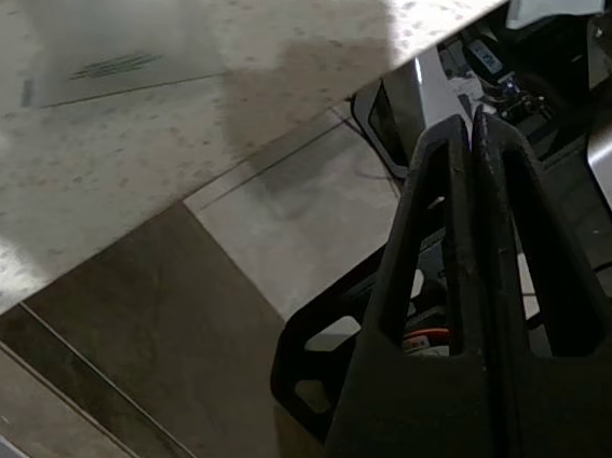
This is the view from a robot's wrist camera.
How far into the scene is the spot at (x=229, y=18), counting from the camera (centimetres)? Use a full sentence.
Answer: From the viewpoint of this photo, the spot at (x=229, y=18) is 25.3 cm away.
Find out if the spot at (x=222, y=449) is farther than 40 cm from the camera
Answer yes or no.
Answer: yes
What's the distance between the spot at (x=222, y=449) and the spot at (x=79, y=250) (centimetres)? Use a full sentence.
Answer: Going straight from the spot at (x=222, y=449) to the spot at (x=79, y=250) covers 64.0 cm.
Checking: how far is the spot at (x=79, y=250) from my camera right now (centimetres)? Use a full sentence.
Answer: The camera sees the spot at (x=79, y=250) at a depth of 28.8 cm.
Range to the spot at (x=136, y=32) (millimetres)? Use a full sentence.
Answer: From where the picture was taken, the spot at (x=136, y=32) is about 247 mm away.
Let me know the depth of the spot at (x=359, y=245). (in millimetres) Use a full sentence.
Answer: The spot at (x=359, y=245) is at a depth of 1340 mm.
